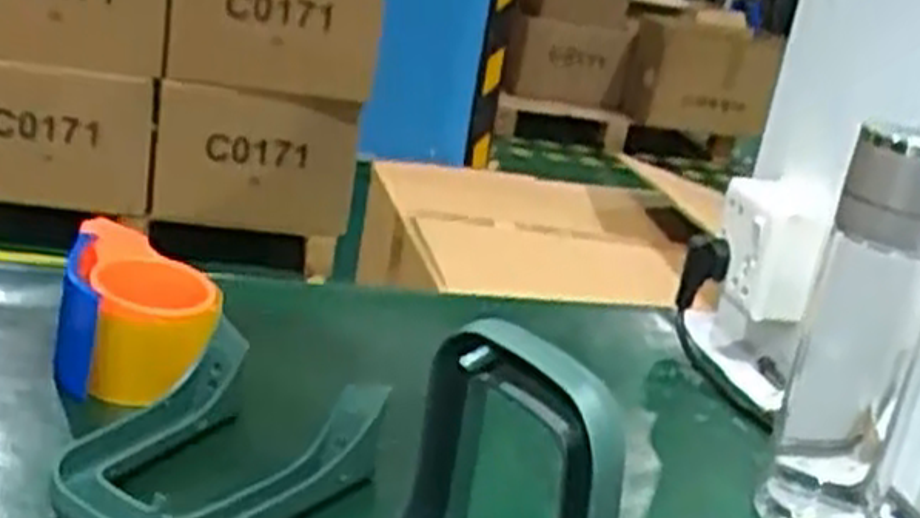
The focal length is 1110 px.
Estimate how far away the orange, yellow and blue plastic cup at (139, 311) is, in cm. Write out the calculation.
Endpoints: (116, 222), (116, 406)
Real size: about 12.0 cm
Size in the image = 406 - 222 = 184 px
Depth = focal length * real size / size in the image = 1110 * 12.0 / 184 = 72.4 cm
